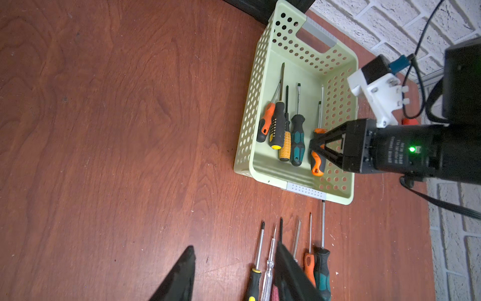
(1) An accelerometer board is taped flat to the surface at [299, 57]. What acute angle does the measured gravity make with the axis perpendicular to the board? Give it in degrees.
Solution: 82
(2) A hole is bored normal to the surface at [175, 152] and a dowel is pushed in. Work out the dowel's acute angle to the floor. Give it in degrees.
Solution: 90
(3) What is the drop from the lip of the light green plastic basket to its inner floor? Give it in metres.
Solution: 0.08
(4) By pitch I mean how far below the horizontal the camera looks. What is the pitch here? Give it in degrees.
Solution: 65
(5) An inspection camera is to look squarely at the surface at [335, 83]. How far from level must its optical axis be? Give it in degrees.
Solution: 8
